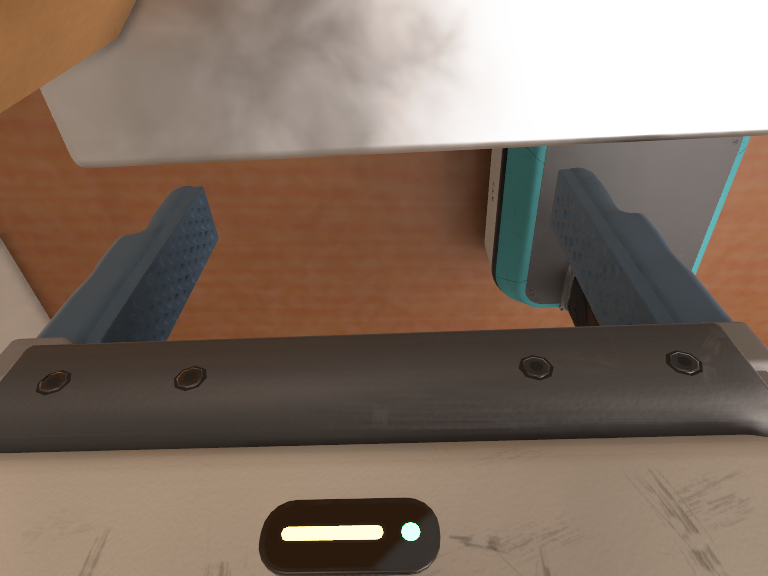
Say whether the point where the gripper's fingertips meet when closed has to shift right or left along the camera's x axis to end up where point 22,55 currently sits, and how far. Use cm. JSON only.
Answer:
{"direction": "left", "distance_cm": 14.2}

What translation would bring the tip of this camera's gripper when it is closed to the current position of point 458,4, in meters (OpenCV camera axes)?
(0.045, -0.139, 0.131)

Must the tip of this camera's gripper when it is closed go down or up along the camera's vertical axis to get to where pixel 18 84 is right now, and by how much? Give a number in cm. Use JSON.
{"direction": "up", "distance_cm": 5.9}

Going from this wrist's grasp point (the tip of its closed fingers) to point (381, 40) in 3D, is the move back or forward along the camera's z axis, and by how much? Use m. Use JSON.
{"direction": "forward", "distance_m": 0.143}

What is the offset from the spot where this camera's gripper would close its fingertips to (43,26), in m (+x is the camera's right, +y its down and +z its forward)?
(-0.135, -0.078, 0.038)

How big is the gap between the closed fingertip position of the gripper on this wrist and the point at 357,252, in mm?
1198

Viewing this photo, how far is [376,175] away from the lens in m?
1.218

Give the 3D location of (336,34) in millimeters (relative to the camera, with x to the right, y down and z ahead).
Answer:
(-29, -154, 303)

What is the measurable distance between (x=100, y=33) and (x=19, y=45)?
0.299ft

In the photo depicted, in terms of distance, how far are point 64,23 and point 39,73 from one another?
2.6cm

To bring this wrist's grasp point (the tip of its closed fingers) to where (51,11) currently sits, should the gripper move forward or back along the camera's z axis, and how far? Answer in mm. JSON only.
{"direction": "forward", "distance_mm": 36}

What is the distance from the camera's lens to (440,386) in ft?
0.229

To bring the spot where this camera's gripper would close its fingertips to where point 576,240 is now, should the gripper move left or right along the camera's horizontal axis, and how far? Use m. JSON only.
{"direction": "right", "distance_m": 0.055}

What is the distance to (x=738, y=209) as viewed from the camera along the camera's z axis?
1264 mm

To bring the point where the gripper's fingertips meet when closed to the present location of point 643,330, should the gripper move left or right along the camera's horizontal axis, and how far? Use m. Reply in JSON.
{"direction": "right", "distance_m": 0.041}

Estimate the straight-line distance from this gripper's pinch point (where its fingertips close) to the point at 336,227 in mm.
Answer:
1161

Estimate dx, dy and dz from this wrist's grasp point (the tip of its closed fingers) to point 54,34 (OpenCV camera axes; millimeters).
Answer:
(-140, -82, 53)

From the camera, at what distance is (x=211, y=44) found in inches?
12.10

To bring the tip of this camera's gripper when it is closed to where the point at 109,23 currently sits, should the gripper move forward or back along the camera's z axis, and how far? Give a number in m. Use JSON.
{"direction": "forward", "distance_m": 0.112}
